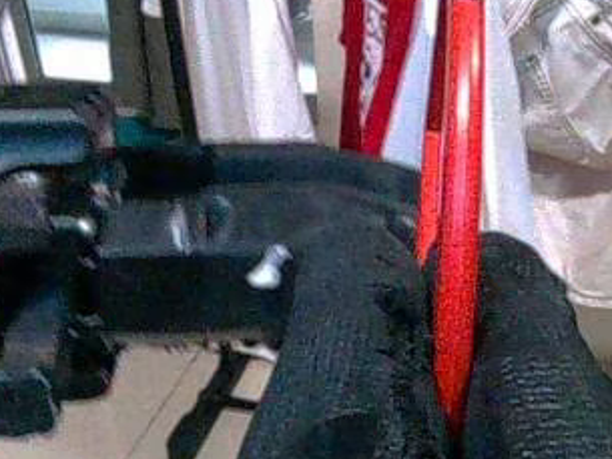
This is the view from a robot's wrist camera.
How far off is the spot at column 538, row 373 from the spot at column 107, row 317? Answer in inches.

Approximately 4.0 inches.

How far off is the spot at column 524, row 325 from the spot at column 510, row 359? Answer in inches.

Approximately 0.2 inches.

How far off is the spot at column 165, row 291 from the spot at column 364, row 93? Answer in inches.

Approximately 30.3 inches.

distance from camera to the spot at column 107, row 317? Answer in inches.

Approximately 5.9 inches.

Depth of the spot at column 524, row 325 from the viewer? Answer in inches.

Approximately 2.8 inches.

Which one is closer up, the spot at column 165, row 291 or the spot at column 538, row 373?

The spot at column 538, row 373.

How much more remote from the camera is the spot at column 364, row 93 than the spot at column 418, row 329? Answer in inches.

Approximately 32.3 inches.

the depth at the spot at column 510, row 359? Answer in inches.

Approximately 2.7 inches.

